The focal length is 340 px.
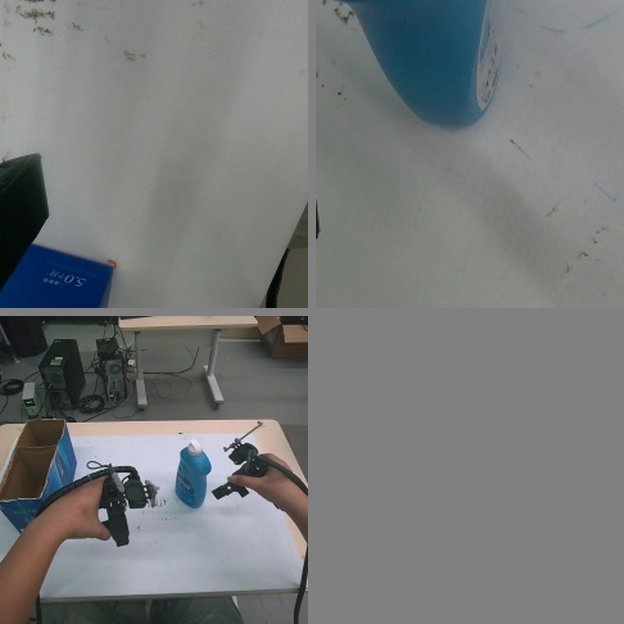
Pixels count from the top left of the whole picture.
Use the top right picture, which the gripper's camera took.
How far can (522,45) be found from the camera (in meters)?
0.210

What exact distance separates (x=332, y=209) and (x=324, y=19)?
128mm

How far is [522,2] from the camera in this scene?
214mm

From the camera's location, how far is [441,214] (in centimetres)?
20.1

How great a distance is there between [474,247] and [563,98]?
10.0 cm

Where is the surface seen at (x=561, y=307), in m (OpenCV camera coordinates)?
(0.049, 0.082, 0.190)

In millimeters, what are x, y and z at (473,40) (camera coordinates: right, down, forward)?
(1, -40, 121)

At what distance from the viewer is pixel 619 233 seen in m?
0.192

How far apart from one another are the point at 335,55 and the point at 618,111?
7.01 inches

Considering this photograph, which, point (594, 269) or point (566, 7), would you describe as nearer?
point (594, 269)

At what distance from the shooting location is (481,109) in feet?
0.606

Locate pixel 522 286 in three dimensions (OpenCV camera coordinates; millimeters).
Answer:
(28, 73, 193)

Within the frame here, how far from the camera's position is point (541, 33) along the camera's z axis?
21.0 centimetres

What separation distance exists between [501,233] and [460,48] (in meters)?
0.114

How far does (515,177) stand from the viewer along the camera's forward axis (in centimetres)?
20.1

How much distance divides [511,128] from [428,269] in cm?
9.5

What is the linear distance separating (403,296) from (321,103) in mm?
131

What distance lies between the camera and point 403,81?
0.135m

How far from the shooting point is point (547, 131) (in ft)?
0.664
